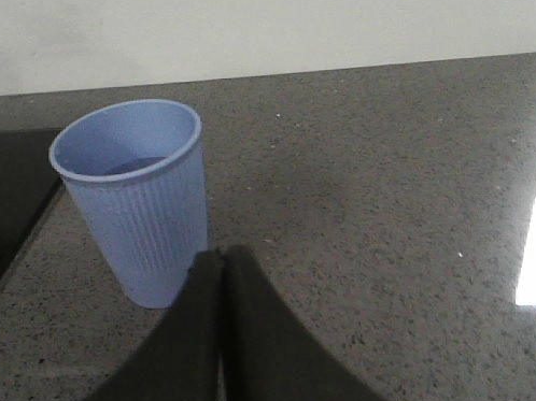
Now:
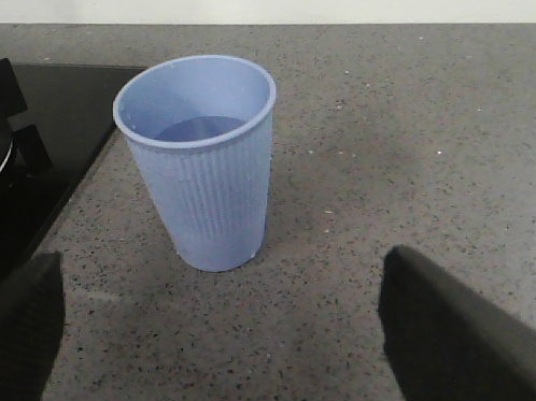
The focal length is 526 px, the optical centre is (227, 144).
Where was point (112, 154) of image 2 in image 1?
[58, 209]
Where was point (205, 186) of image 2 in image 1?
[142, 217]
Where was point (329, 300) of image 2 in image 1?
hidden
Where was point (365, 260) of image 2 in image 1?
[304, 281]
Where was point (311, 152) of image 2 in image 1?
[249, 188]
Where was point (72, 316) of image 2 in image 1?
[21, 368]
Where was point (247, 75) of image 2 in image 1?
[176, 115]
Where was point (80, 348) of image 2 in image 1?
[29, 398]
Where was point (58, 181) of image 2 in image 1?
[3, 240]
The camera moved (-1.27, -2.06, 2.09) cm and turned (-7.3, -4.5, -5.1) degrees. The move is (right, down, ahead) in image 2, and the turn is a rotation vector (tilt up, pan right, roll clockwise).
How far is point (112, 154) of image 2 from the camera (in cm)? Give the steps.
Match in image 1: (58, 209)
Lens distortion: small
With the camera's turn undone = (58, 209) rotated by (7.3, 4.5, 5.1) degrees = (101, 128)
Disparity in y = 128 - 154 = -26 px
Pixels from centre = 128 - 144 = -16 px
Depth = (focal length * move down - pixels from centre * move ahead) / disparity = (526 * (-2.06) - (-16) * 2.09) / (-26) = (-1083.56 - (-33.44)) / (-26) = -1050.12 / (-26) = 40.4 cm
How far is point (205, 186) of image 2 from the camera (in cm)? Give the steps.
Match in image 1: (142, 217)
Lens distortion: small
With the camera's turn undone = (142, 217) rotated by (7.3, 4.5, 5.1) degrees = (181, 143)
Disparity in y = 143 - 186 = -43 px
Pixels from centre = 143 - 144 = -1 px
Depth = (focal length * move down - pixels from centre * move ahead) / disparity = (526 * (-2.06) - (-1) * 2.09) / (-43) = (-1083.56 - (-2.09)) / (-43) = -1081.47 / (-43) = 25.2 cm
